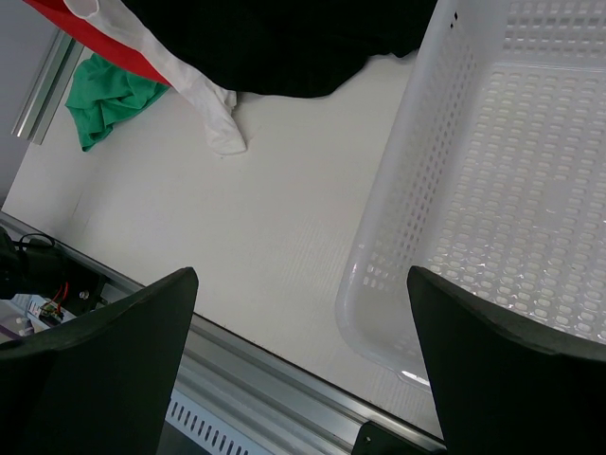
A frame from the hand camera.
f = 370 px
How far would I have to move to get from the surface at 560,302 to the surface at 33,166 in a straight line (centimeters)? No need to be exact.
84
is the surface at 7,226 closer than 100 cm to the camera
Yep.
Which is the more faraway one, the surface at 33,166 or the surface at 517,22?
surface at 33,166
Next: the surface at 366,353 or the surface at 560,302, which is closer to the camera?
surface at 366,353
